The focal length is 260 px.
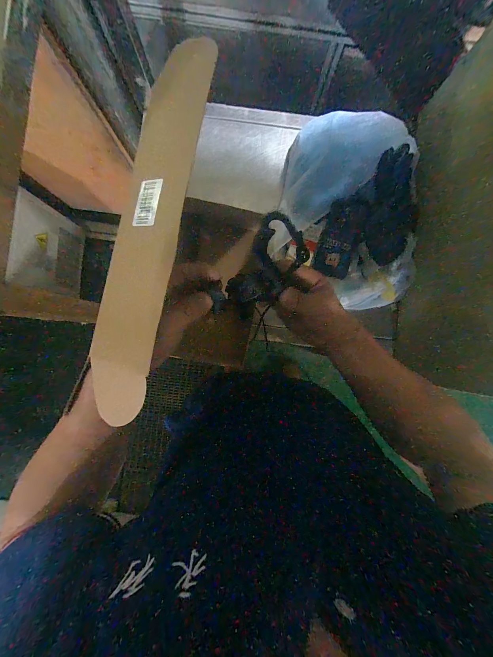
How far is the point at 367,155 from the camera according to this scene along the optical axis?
51.6 cm

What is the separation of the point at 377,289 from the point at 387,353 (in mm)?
149

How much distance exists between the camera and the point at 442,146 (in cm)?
50.6

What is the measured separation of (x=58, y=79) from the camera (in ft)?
1.858

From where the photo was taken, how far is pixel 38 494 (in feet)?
0.928

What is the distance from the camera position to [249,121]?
1.987 feet

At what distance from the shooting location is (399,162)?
530mm

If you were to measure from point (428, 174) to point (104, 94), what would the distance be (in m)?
0.769

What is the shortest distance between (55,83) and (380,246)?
81.3 cm

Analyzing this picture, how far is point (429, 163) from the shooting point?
0.536 m

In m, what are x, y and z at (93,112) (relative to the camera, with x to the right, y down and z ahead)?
(-0.374, -0.531, 0.632)

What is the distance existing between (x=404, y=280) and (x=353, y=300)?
4.54 inches

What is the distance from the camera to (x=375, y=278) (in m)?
0.579

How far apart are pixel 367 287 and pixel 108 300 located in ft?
1.730

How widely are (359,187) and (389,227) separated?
0.109 metres

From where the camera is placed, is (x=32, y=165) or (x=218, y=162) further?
(x=32, y=165)

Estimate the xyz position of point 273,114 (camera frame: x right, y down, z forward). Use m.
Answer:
(0.065, -0.504, 0.605)

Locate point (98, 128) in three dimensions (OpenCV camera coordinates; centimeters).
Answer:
(-38.5, -52.2, 67.1)

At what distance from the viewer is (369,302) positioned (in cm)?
58.9

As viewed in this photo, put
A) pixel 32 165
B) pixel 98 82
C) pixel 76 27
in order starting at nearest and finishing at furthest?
1. pixel 76 27
2. pixel 98 82
3. pixel 32 165

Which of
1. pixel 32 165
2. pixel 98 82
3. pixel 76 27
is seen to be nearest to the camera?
pixel 76 27
